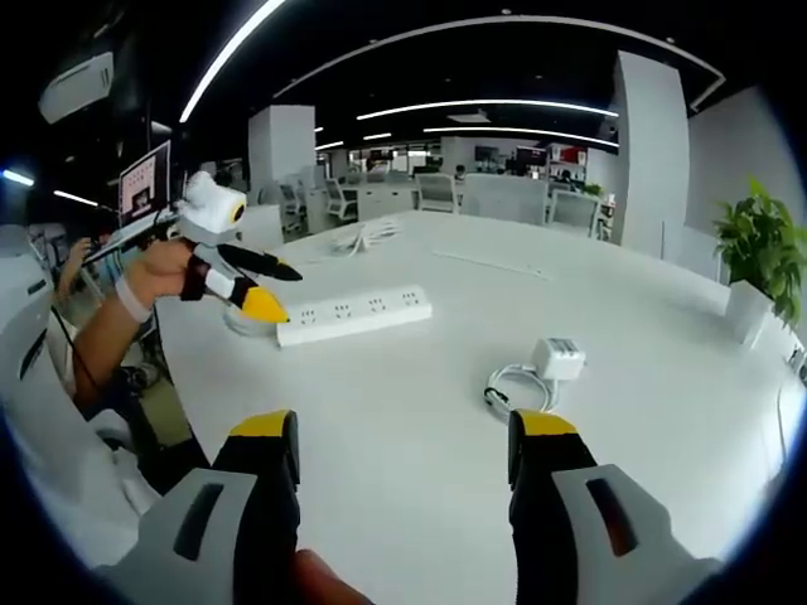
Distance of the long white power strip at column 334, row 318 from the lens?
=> Approximately 0.322 m.
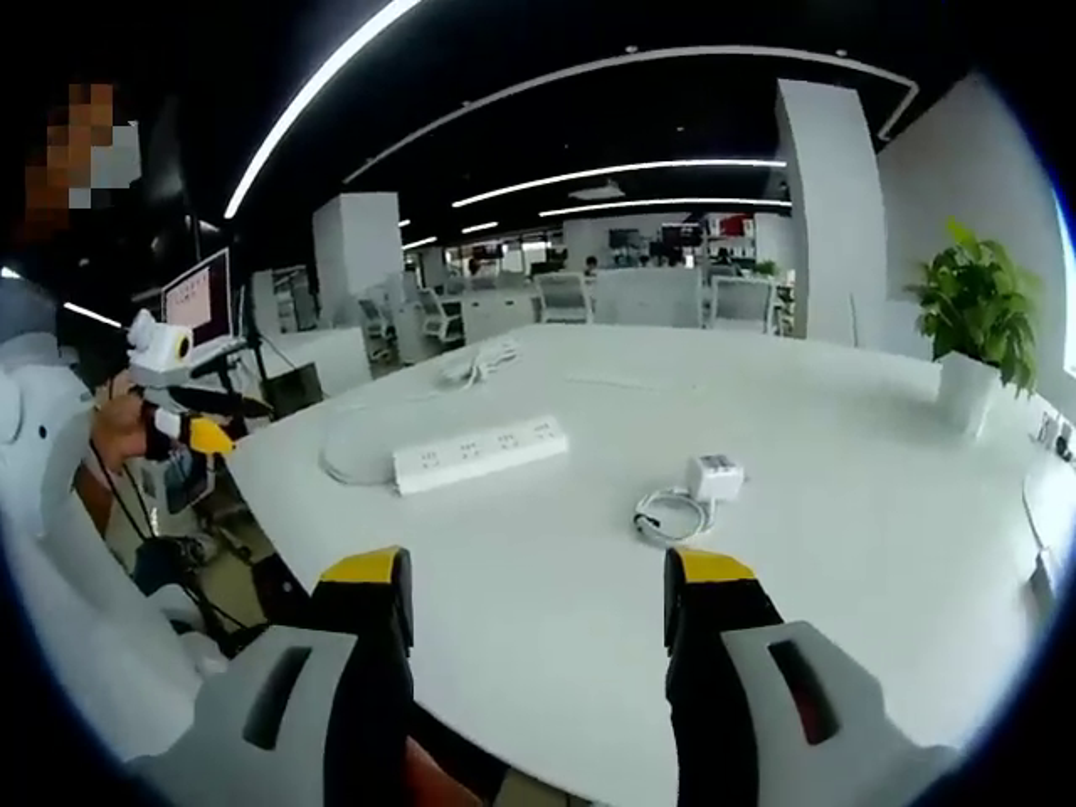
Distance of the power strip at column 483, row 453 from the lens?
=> Approximately 0.389 m.
